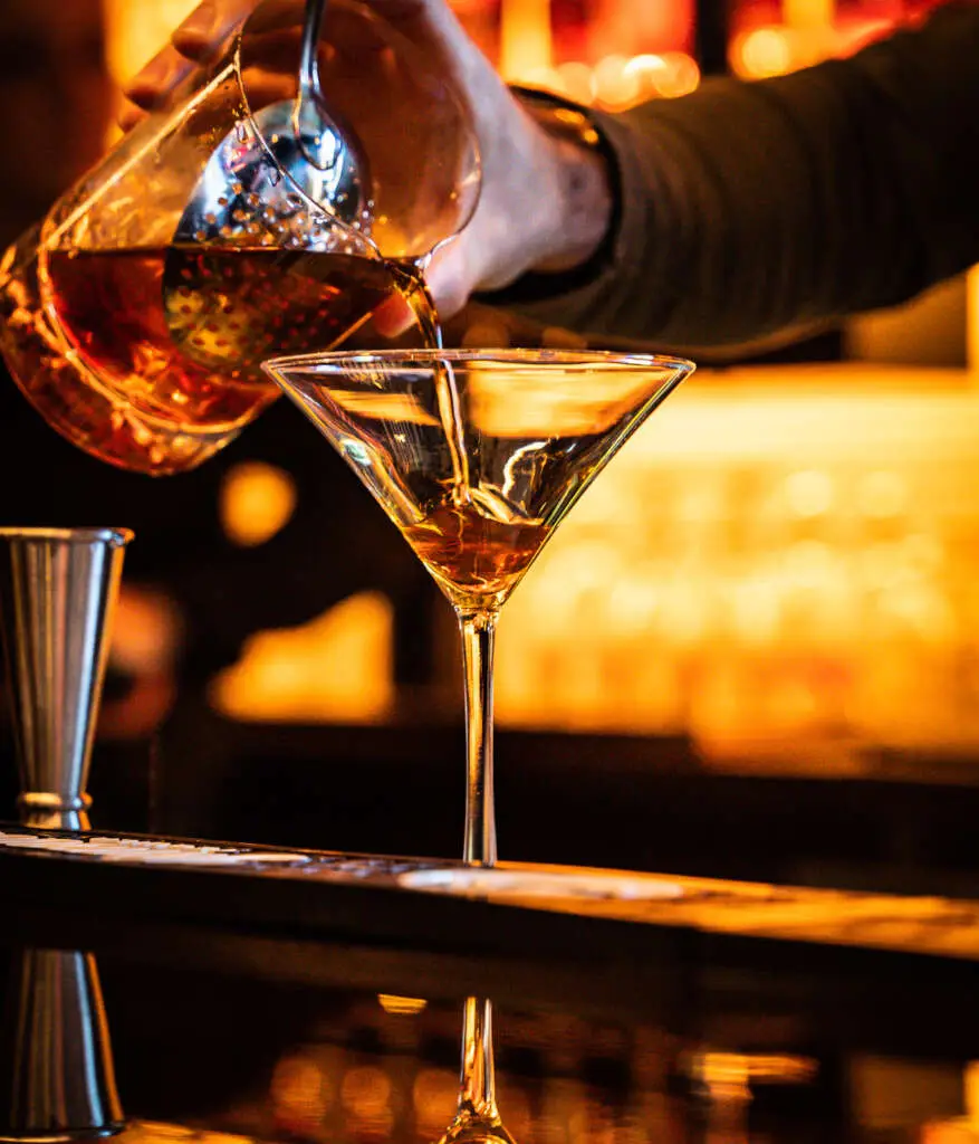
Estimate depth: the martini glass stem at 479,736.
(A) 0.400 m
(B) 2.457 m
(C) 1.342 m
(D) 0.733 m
(D) 0.733 m
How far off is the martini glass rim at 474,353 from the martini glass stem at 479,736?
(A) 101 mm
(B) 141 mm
(A) 101 mm
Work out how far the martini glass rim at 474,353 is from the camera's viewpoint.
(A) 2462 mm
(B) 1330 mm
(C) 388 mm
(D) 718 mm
(D) 718 mm
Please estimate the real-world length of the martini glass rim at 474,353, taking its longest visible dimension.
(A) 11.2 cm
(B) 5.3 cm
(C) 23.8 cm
(A) 11.2 cm
